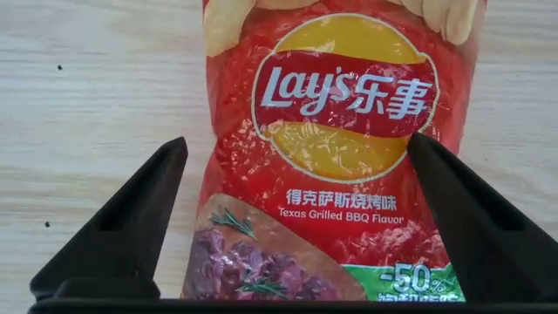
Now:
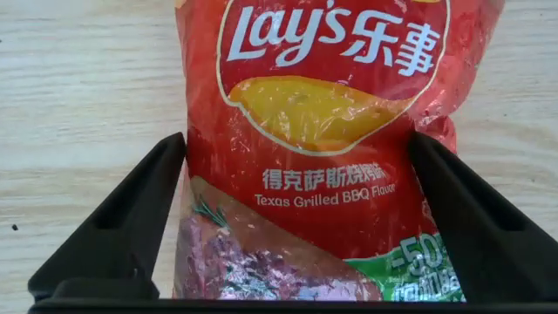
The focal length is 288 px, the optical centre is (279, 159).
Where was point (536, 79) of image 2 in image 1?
[514, 131]
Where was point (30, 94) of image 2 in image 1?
[78, 112]
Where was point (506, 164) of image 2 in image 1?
hidden
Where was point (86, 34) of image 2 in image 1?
[130, 67]
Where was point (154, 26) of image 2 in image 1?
[186, 64]
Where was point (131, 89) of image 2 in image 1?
[160, 114]
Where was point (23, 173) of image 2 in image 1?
[61, 177]
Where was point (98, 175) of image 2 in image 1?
hidden
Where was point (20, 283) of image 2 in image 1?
hidden
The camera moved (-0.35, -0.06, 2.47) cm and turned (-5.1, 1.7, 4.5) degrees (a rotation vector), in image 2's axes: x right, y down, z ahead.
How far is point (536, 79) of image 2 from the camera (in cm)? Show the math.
Match in image 1: (514, 131)
Lens distortion: small
With the camera's turn undone = (514, 131) rotated by (5.1, -1.7, -4.5) degrees = (500, 88)
Shift in x = 500 - 536 = -36 px
Pixels from centre = 500 - 279 = 221 px
Depth = (focal length · move right - pixels from centre · move ahead) / shift = (288 · (-0.35) - 221 · 2.47) / (-36) = (-100.8 - 545.87) / (-36) = -646.67 / (-36) = 18.0 cm
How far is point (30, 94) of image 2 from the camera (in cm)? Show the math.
Match in image 1: (78, 112)
Lens distortion: small
With the camera's turn undone = (78, 112) rotated by (5.1, -1.7, -4.5) degrees = (57, 101)
Shift in x = 57 - 30 = 27 px
Pixels from centre = 57 - 279 = -222 px
Depth = (focal length · move right - pixels from centre · move ahead) / shift = (288 · (-0.35) - (-222) · 2.47) / 27 = (-100.8 - (-548.34)) / 27 = 447.54 / 27 = 16.6 cm
